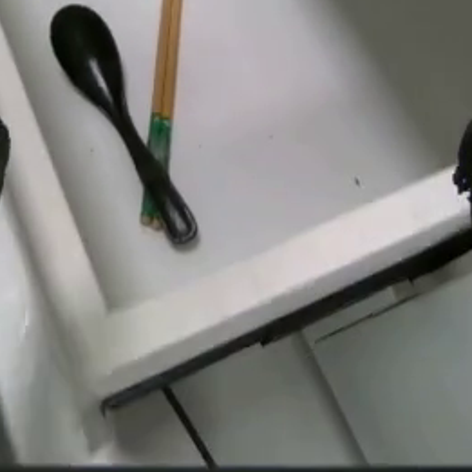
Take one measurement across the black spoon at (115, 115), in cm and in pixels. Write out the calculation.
True size ~ 16.7 cm
Opposite edges: (66, 6), (172, 243)
Size in the image = sqrt((172 - 66)**2 + (243 - 6)**2) = 260 px
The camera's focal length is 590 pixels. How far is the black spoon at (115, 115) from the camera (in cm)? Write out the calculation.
Depth = focal length * true size / size in the image = 590 * 16.7 / 260 = 37.9 cm
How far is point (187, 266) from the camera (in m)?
0.349
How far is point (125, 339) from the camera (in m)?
0.202
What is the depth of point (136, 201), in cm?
36.5
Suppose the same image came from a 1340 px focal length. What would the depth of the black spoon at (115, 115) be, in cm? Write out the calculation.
Depth = focal length * true size / size in the image = 1340 * 16.7 / 260 = 86.1 cm
